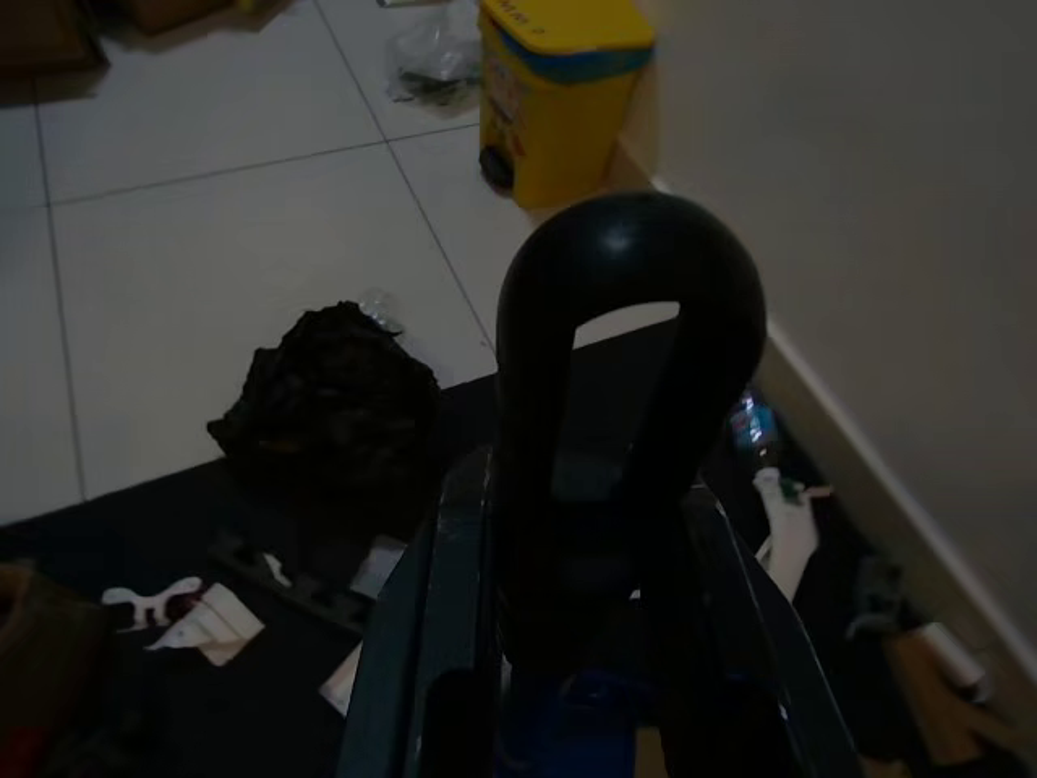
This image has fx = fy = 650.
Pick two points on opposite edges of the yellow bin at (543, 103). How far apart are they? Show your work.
Physical size ≈ 21.7 cm
Edge pixels: (482, 103), (626, 103)
Size in the image = 626 − 482 = 144 px
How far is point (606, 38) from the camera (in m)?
0.830
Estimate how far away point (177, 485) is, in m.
0.717
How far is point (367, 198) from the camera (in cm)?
98.3
